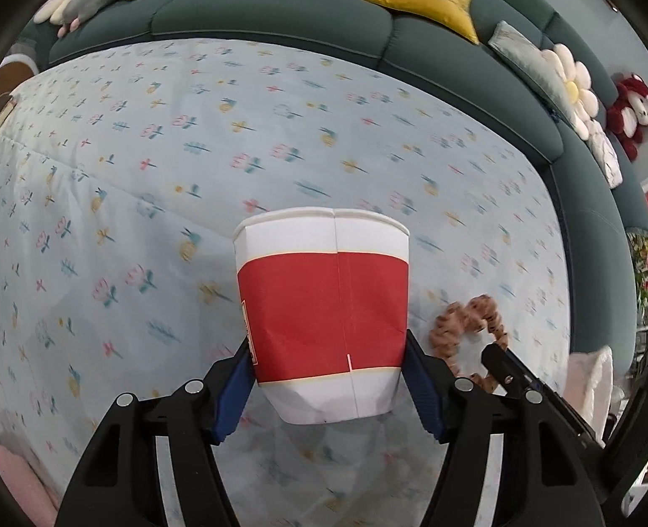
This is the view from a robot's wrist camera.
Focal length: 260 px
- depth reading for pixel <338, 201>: 0.18 m
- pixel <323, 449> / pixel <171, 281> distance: 0.14 m
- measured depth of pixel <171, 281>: 0.14 m
